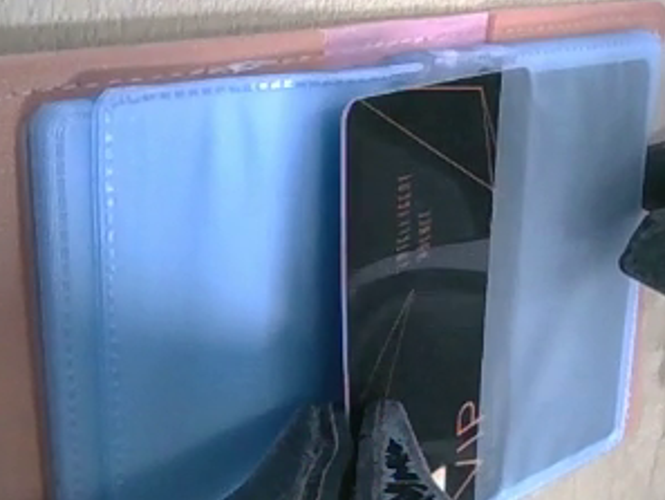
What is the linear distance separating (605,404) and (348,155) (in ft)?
0.35

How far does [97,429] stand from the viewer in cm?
13.0

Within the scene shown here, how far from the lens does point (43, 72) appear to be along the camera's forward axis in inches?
4.66

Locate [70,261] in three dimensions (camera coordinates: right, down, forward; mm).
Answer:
(-32, 1, 121)

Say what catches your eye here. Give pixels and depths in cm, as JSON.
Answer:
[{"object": "black credit card", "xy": [422, 196], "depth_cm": 15.6}]

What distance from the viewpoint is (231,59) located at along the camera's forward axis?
136mm

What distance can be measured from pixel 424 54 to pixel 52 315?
0.07 m

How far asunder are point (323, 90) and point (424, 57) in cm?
2.5

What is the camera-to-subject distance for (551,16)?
0.18 metres

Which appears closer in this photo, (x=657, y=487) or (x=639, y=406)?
(x=639, y=406)

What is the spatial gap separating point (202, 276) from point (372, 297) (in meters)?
0.03

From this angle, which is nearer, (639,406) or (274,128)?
(274,128)

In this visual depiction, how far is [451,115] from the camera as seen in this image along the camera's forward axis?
0.15m

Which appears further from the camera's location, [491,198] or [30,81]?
[491,198]

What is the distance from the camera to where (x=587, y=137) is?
0.614 feet

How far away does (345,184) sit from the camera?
0.474ft

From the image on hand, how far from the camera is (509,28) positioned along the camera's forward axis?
17.4cm

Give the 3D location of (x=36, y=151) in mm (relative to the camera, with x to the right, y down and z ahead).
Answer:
(-34, -12, 116)
